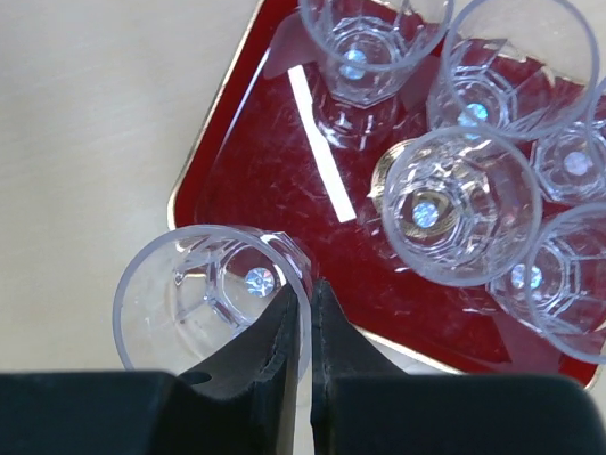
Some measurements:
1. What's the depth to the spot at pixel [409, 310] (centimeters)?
23.9
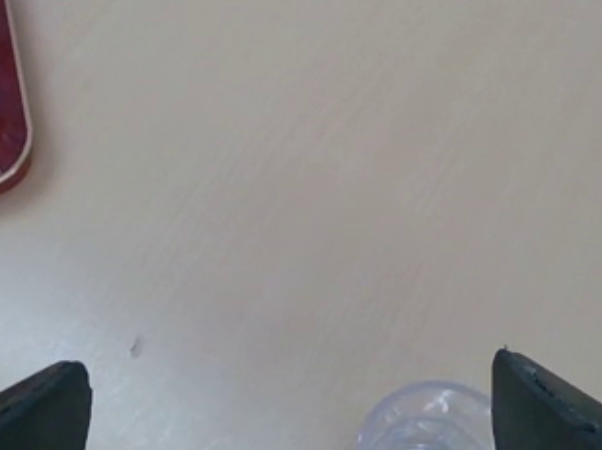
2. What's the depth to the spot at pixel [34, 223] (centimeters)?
40.0
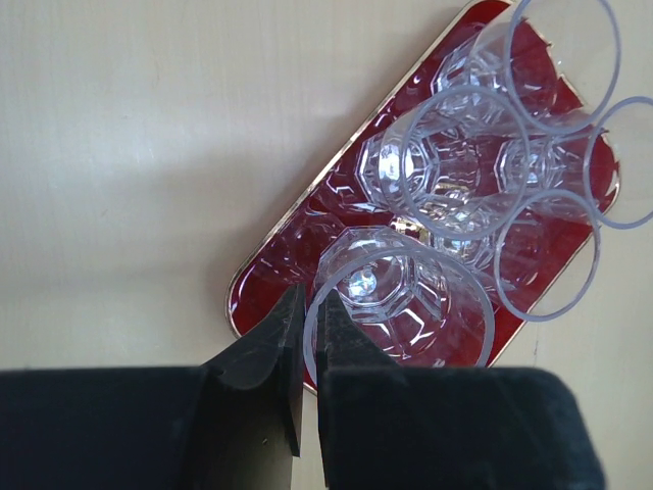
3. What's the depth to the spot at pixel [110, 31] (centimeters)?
18.0
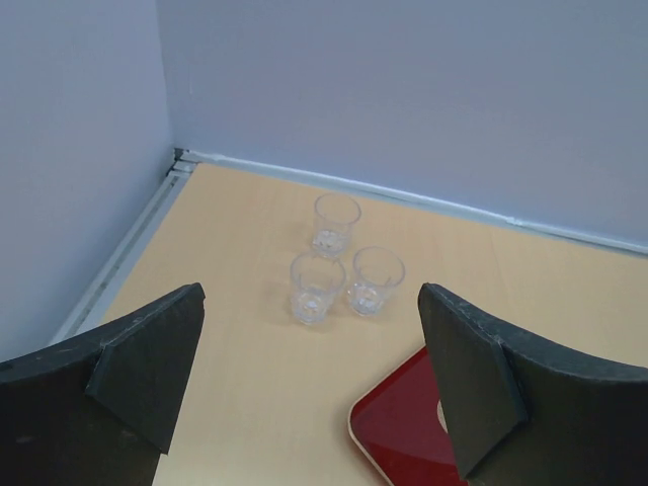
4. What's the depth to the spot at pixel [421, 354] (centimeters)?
46.2
